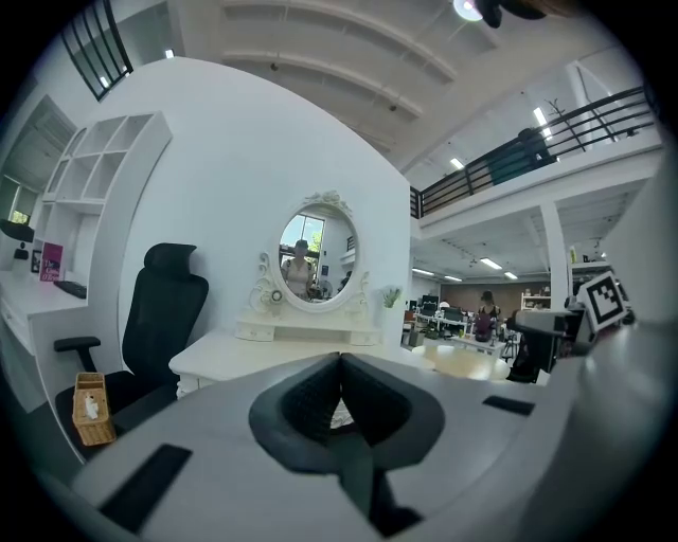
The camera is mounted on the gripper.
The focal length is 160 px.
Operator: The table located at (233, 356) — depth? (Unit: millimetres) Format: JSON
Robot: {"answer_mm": 446}
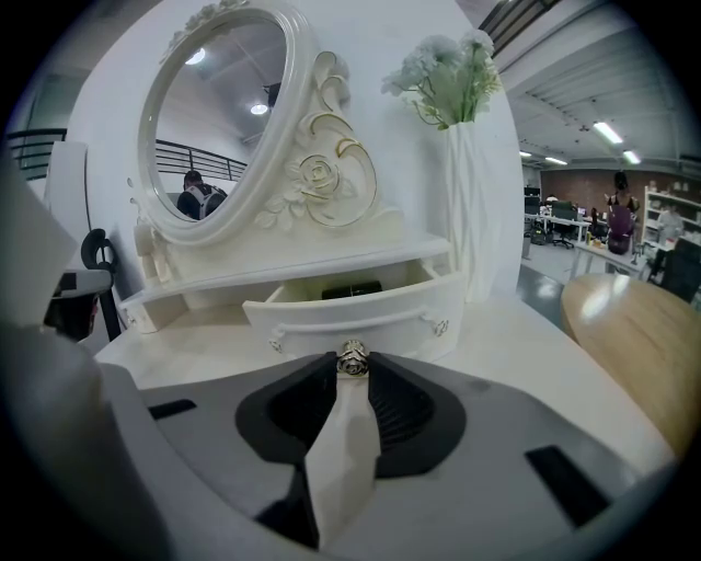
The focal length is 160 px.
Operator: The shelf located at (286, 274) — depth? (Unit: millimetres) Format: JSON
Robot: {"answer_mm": 150}
